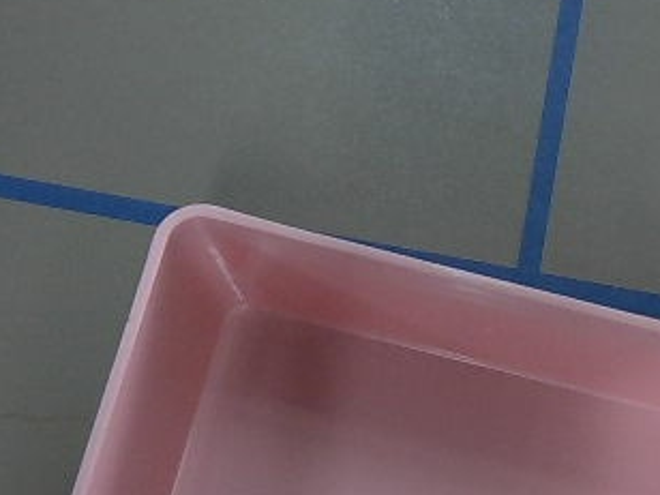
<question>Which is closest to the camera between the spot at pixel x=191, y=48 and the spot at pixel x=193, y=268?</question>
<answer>the spot at pixel x=193, y=268</answer>
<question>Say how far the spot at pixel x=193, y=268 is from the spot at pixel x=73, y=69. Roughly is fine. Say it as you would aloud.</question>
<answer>fourteen centimetres</answer>
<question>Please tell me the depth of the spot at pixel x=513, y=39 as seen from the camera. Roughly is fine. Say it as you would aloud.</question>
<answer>forty-five centimetres</answer>
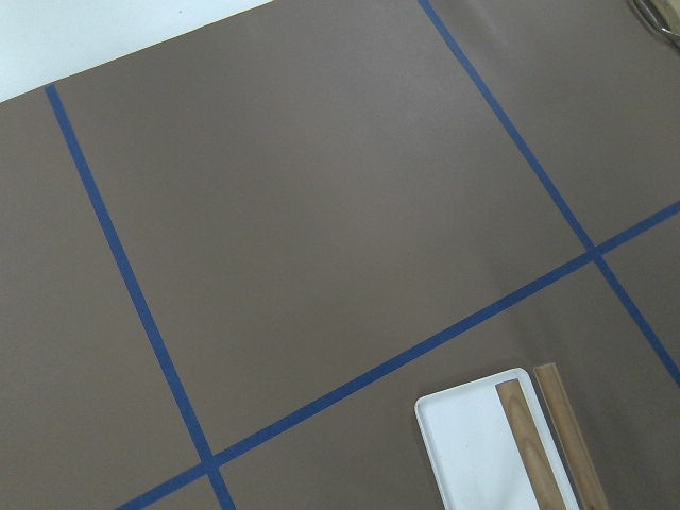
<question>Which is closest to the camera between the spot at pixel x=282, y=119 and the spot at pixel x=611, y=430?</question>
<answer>the spot at pixel x=611, y=430</answer>
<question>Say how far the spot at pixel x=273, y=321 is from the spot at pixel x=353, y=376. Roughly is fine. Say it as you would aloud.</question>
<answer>nine centimetres</answer>
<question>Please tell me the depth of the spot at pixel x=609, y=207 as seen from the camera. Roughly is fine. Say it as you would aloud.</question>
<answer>forty-nine centimetres</answer>
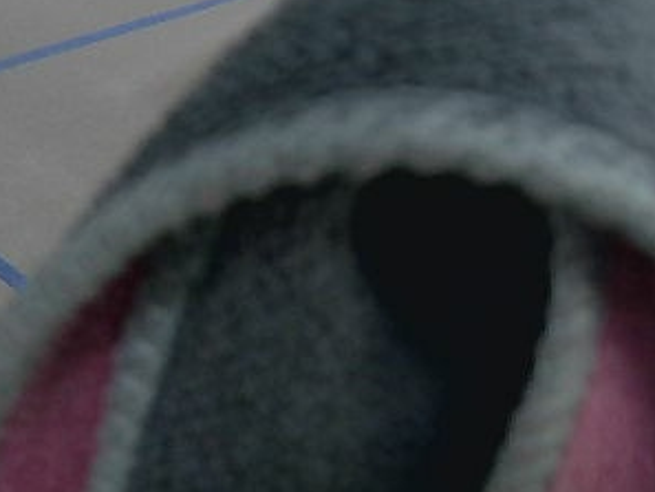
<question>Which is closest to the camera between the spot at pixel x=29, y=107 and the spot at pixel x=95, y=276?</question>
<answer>the spot at pixel x=95, y=276</answer>
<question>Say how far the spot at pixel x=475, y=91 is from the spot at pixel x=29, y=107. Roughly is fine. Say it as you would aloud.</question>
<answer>fifty-eight centimetres</answer>
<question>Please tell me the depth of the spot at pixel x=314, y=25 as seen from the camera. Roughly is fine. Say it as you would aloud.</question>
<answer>eight centimetres</answer>
